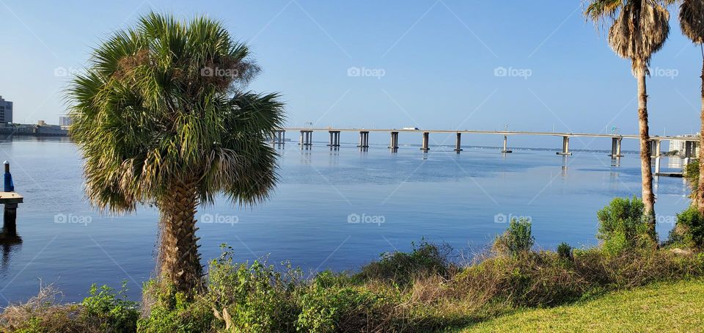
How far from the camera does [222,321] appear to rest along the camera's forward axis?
7.78 meters

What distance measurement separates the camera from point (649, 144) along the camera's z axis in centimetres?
1545

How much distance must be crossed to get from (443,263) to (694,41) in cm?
1023

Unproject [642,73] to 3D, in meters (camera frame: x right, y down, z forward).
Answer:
(8.61, -2.75, 15.38)

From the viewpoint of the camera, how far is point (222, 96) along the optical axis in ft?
33.9

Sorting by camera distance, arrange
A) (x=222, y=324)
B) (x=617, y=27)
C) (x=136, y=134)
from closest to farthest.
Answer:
(x=222, y=324) < (x=136, y=134) < (x=617, y=27)

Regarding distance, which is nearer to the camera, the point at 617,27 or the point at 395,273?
the point at 395,273

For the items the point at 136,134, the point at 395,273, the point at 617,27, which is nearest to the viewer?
the point at 136,134

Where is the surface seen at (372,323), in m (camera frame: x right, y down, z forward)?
(0.29, 2.27, 7.50)

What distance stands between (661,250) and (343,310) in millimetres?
8840

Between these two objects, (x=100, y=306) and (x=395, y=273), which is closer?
(x=100, y=306)

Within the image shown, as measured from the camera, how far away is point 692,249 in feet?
42.4

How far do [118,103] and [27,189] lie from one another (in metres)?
28.6

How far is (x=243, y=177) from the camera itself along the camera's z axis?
9.98 meters

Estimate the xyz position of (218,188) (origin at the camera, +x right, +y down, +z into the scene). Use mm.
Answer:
(-2509, 408, 9766)

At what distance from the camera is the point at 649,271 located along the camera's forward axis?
10.7 m

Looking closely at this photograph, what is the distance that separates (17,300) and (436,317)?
9.99 m

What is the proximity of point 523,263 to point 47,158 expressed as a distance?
6778 cm

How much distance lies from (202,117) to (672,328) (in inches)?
324

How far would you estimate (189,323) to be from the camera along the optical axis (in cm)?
770

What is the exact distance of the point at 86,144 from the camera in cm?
997

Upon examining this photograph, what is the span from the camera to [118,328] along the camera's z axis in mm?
8281
